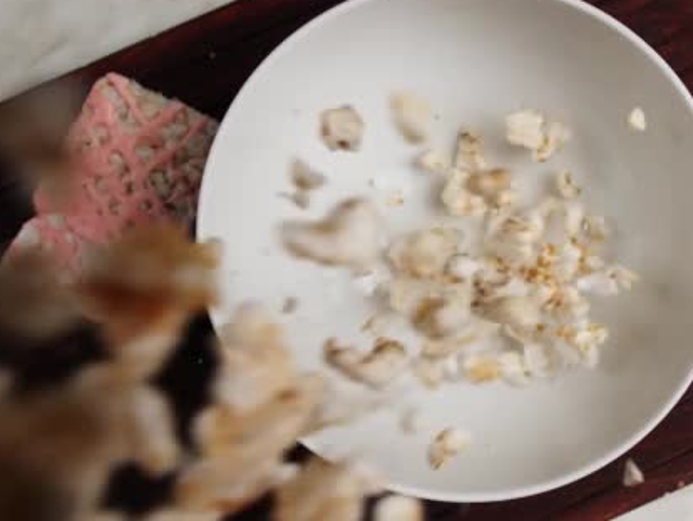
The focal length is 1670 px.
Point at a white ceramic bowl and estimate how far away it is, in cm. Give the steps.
Position in the image: (479, 87)
Edge pixels: (303, 27), (675, 399)
Span in the image = √((675 − 303)² + (399 − 27)²) = 526 px
Physical span ≈ 19.7 cm
Depth = focal length × physical span / span in the image = 1670 × 19.7 / 526 = 62.5 cm
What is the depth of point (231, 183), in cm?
60.4
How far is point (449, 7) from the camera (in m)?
0.619
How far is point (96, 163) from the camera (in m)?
0.623
